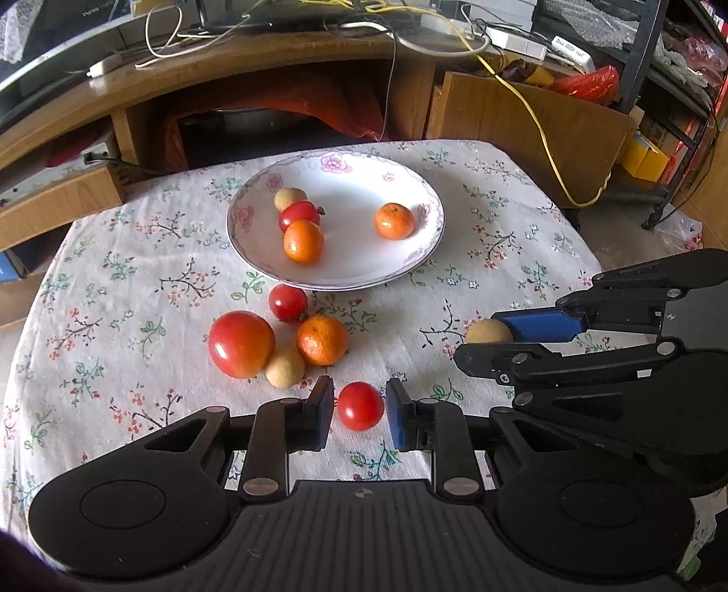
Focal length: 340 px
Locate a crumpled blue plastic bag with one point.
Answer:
I'd need a view that shows the crumpled blue plastic bag, and this one doesn't.
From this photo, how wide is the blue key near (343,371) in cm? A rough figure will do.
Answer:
There isn't a blue key in this view.
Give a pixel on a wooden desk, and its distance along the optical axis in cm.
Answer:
(255,63), 28 centimetres
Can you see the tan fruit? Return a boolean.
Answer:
True
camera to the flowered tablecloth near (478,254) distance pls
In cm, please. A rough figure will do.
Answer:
29 centimetres
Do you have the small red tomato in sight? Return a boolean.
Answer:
True
